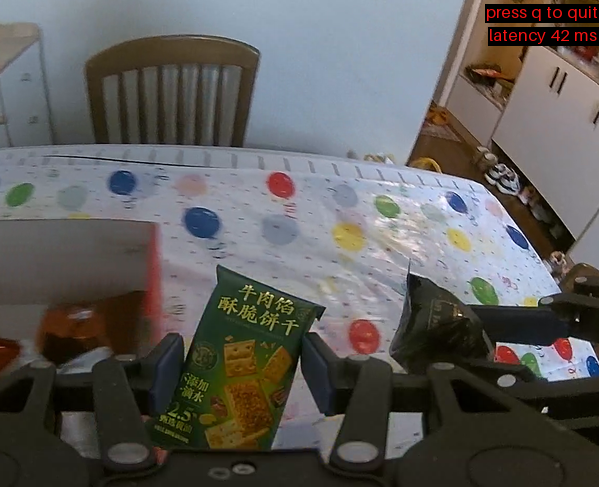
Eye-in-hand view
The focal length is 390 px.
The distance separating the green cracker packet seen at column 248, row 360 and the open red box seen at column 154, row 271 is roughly 13.3 centimeters.
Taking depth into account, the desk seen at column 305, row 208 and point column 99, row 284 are 27.8 centimeters apart.
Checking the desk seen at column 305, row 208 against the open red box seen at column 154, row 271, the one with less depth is the open red box.
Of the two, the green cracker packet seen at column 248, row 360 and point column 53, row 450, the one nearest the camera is point column 53, row 450.
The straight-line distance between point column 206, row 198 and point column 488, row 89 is 271.2 centimeters.
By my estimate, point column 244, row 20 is 96.3 centimeters from the camera.
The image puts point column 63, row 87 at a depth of 95.3 centimeters.
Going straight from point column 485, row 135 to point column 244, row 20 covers 215.6 centimeters.
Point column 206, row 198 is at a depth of 47.3 centimeters.
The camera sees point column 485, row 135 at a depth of 250.9 centimeters.
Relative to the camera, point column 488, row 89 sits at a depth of 244.8 centimeters.
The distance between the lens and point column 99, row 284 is 30.7 centimeters.
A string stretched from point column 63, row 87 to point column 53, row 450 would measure 123.0 centimeters.
